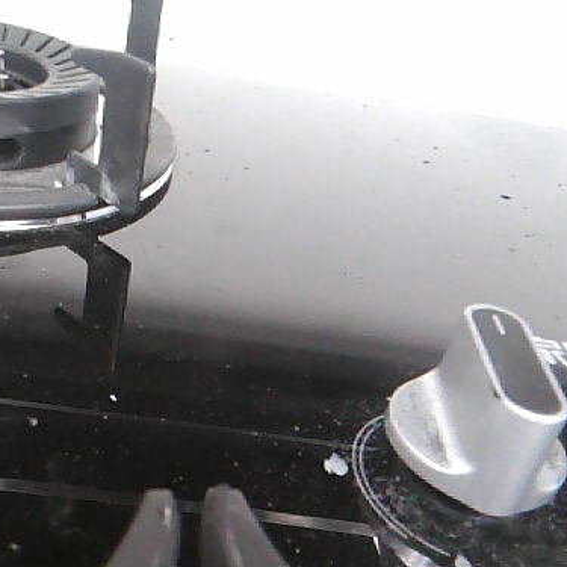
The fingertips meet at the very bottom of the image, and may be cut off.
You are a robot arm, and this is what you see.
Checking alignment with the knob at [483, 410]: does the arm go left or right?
Looks like right.

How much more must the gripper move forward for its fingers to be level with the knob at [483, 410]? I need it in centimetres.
It's 4.7 cm.

